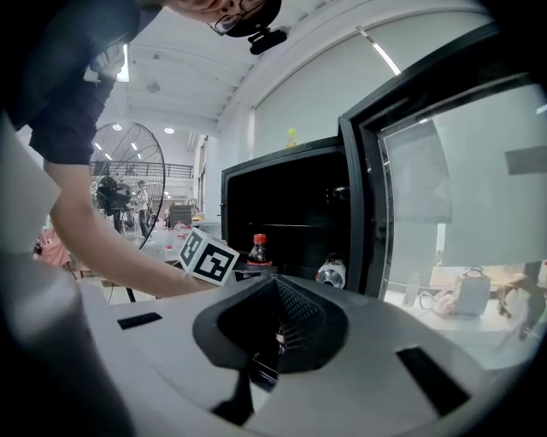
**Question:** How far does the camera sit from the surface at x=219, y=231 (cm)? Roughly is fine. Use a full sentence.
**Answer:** The camera is separated from the surface at x=219, y=231 by 138 cm.

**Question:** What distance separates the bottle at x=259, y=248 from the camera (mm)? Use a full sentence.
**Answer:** In camera coordinates, the bottle at x=259, y=248 has a depth of 297 mm.

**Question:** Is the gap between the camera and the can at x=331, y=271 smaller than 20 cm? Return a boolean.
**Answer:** false

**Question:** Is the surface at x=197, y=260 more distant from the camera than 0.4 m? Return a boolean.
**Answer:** false

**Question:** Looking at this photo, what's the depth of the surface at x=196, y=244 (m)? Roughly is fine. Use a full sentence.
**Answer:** The camera is separated from the surface at x=196, y=244 by 0.19 m.

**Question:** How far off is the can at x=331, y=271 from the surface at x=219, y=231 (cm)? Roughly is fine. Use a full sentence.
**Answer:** The estimated distance from the can at x=331, y=271 to the surface at x=219, y=231 is 132 cm.

